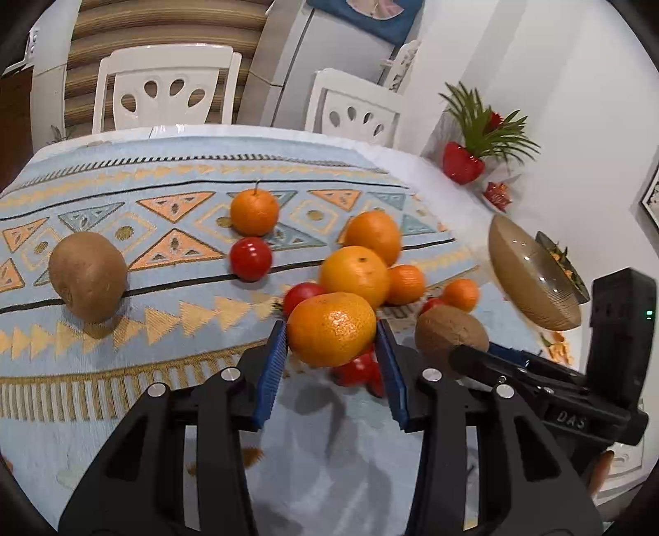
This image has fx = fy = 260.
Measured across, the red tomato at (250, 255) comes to 3.2 cm.
